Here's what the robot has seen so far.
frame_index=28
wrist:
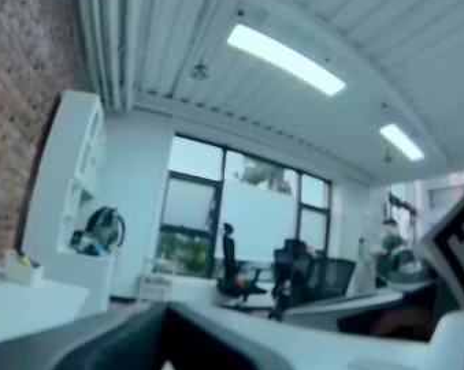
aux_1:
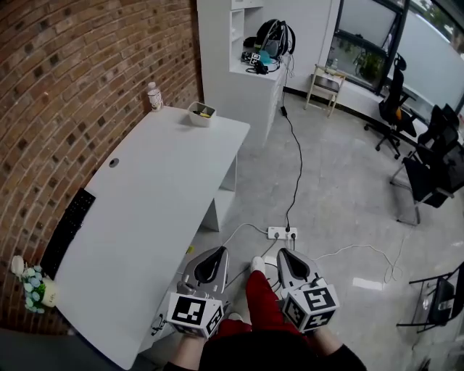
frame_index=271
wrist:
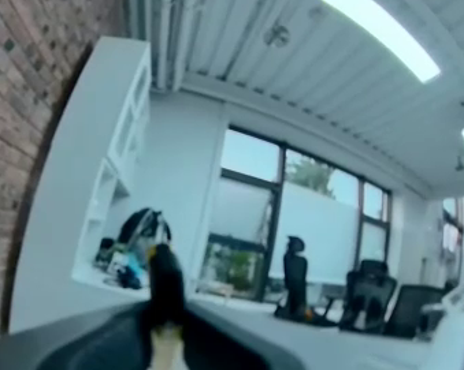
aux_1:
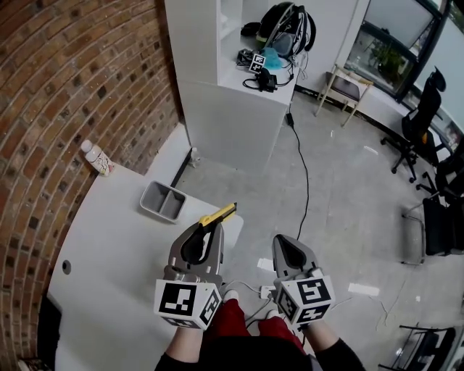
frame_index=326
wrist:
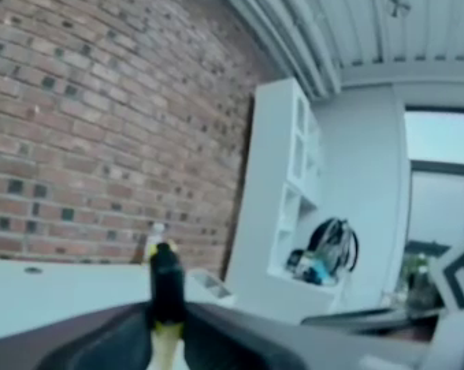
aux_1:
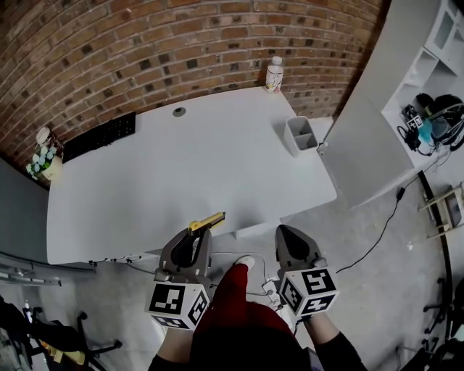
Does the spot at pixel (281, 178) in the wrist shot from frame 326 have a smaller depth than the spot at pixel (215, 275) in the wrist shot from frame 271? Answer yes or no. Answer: Yes
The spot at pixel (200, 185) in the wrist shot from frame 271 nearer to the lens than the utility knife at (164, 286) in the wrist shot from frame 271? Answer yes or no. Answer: No
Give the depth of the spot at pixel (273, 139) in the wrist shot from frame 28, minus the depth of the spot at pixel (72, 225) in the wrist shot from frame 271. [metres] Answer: 3.09
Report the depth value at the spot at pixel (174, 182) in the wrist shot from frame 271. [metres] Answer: 2.04
